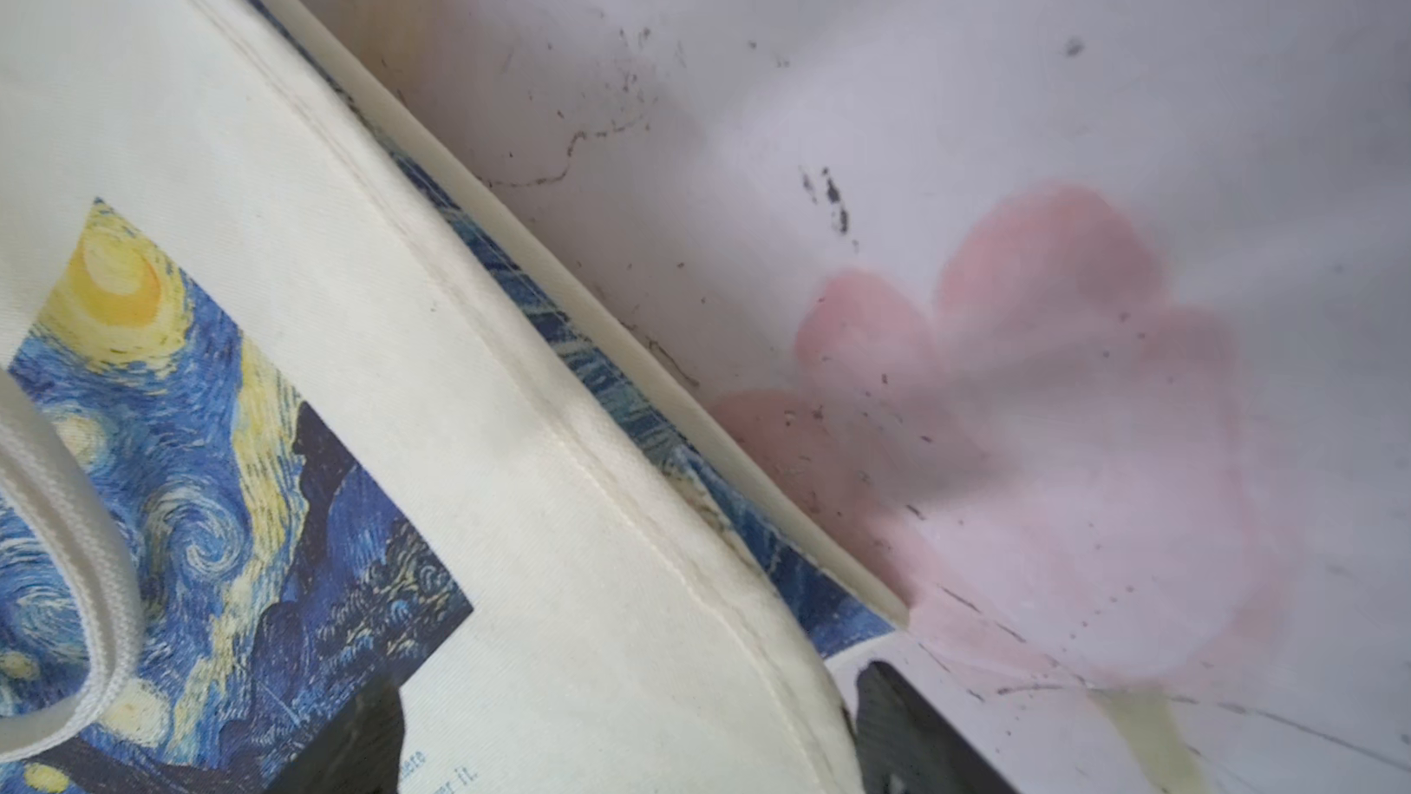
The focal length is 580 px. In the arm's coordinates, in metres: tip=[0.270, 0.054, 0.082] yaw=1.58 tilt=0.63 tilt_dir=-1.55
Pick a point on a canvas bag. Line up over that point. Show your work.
Canvas bag: at (73, 132)
Where the gripper would land: (796, 473)
Gap right in the picture ≈ -0.147 m
Gap up in the picture ≈ 0.072 m
Picture right, in the arm's axes = (cos(yaw), sin(yaw)) = (cos(1.58), sin(1.58)) = (-0.009, 1.000)
Picture up, in the arm's axes = (-sin(yaw), cos(yaw)) = (-1.000, -0.009)
Move = gap right · picture right + gap up · picture up = -0.147 · (-0.009, 1.000) + 0.072 · (-1.000, -0.009) = (-0.071, -0.148) m
Goal = tip + move = (0.270, 0.054) + (-0.071, -0.148) = (0.199, -0.094) m
Length of the move = √((-0.071)² + (-0.148)²) = 0.164 m
Lined up to begin with (within 0.02 m)? 0.164 ≥ 0.02, so no
